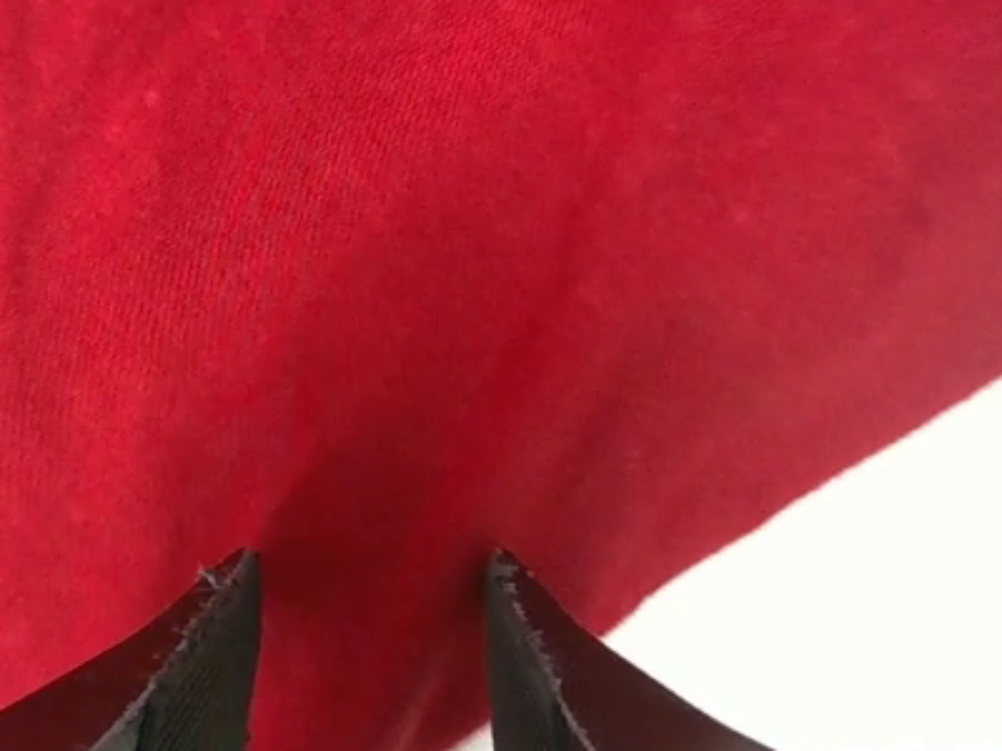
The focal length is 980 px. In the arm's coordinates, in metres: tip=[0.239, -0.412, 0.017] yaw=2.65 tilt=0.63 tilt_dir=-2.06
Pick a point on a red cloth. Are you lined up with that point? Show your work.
Red cloth: at (91, 224)
Where the gripper would land, going straight down: (363, 615)
Gap right in the image ≈ -0.037 m
Gap up in the image ≈ 0.058 m
Image right, in the arm's axes = (cos(yaw), sin(yaw)) = (cos(2.65), sin(2.65)) = (-0.882, 0.472)
Image up, in the arm's axes = (-sin(yaw), cos(yaw)) = (-0.472, -0.882)
Move = gap right * image right + gap up * image up = -0.037 * (-0.882, 0.472) + 0.058 * (-0.472, -0.882) = (0.005, -0.069) m
Target = tip + move = (0.239, -0.412) + (0.005, -0.069) = (0.244, -0.481) m
Length of the move = sqrt(0.005^2 + (-0.069)^2) = 0.069 m
Lined up (within 0.02 m)? 0.069 >= 0.02, so no
